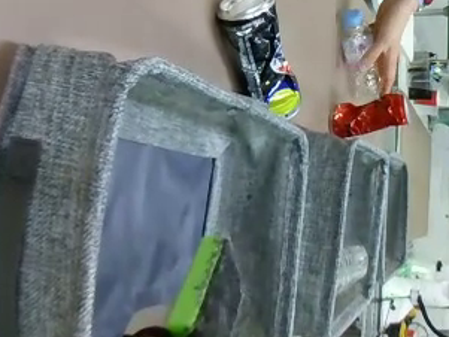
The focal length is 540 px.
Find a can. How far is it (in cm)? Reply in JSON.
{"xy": [246, 12], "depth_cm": 47.7}
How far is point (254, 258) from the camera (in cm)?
47.6
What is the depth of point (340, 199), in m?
0.522
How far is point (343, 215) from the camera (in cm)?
51.9
